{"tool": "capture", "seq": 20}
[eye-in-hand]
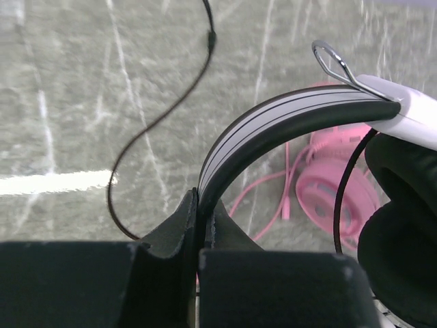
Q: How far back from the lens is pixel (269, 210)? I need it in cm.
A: 37.1 cm
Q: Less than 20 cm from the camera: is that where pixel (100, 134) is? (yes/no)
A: no
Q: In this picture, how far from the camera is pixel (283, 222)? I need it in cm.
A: 37.4 cm
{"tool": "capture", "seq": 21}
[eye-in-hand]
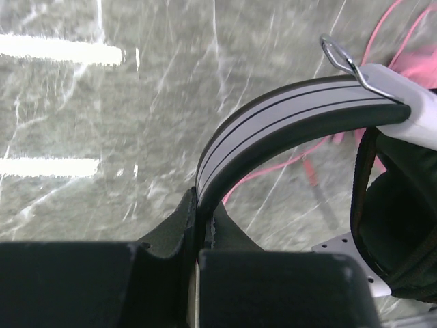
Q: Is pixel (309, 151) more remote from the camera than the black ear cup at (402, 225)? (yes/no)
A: yes
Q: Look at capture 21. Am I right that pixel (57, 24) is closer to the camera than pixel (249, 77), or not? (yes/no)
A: yes
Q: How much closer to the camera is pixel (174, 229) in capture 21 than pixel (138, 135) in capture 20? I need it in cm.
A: 23.8 cm
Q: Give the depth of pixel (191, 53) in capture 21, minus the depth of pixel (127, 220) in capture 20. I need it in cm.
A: -4.4 cm
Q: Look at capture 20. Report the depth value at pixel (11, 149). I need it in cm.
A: 29.5 cm
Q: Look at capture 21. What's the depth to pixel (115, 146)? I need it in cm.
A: 28.7 cm
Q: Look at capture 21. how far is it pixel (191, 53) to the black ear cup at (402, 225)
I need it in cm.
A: 23.8 cm
